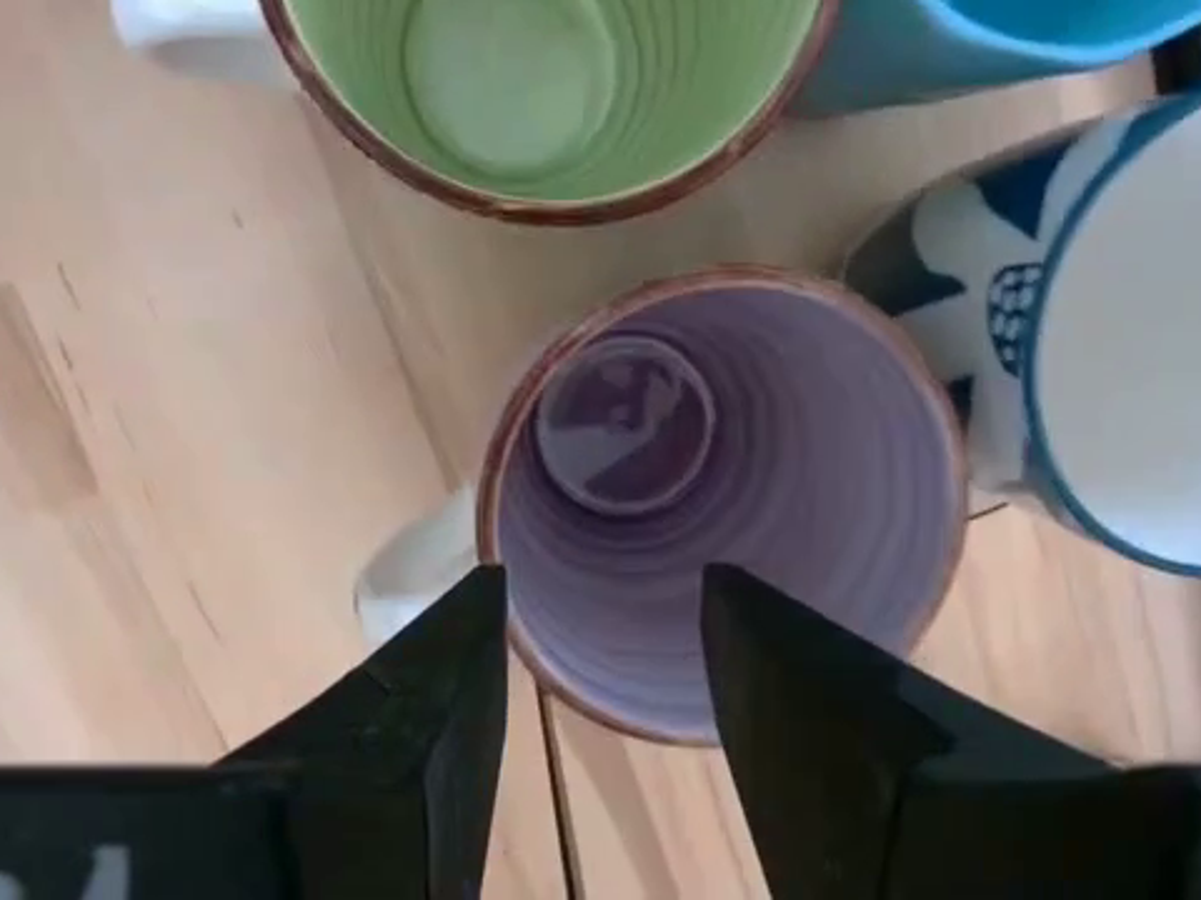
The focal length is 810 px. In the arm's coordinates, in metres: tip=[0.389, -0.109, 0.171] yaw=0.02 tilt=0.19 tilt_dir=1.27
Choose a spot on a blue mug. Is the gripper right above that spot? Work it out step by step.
Blue mug: at (1102, 276)
Spot straight below the gripper: (545, 439)
Offset right in the picture ≈ 0.083 m
Offset up in the picture ≈ 0.043 m
Picture right, in the arm's axes = (cos(yaw), sin(yaw)) = (cos(0.02), sin(0.02)) = (1.000, 0.020)
Picture up, in the arm's axes = (-sin(yaw), cos(yaw)) = (-0.020, 1.000)
Move = offset right · picture right + offset up · picture up = 0.083 · (1.000, 0.020) + 0.043 · (-0.020, 1.000) = (0.082, 0.045) m
Target = tip + move = (0.389, -0.109) + (0.082, 0.045) = (0.471, -0.064) m
Length of the move = √(0.082² + 0.045²) = 0.094 m
Lined up (within 0.02 m)? 0.094 ≥ 0.02, so no
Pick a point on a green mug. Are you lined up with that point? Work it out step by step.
Green mug: at (551, 111)
Spot straight below the gripper: (545, 439)
Offset right in the picture ≈ 0.001 m
Offset up in the picture ≈ 0.091 m
Picture right, in the arm's axes = (cos(yaw), sin(yaw)) = (cos(0.02), sin(0.02)) = (1.000, 0.020)
Picture up, in the arm's axes = (-sin(yaw), cos(yaw)) = (-0.020, 1.000)
Move = offset right · picture right + offset up · picture up = 0.001 · (1.000, 0.020) + 0.091 · (-0.020, 1.000) = (-0.001, 0.091) m
Target = tip + move = (0.389, -0.109) + (-0.001, 0.091) = (0.388, -0.018) m
Length of the move = √((-0.001)² + 0.091²) = 0.091 m
Lined up (within 0.02 m)? 0.091 ≥ 0.02, so no
